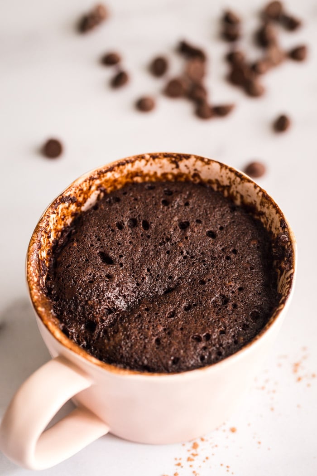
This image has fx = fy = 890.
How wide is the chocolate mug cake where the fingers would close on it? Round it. 3 inches
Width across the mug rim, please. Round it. 3 inches
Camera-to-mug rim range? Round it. 11 inches
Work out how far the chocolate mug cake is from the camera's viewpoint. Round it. 12 inches
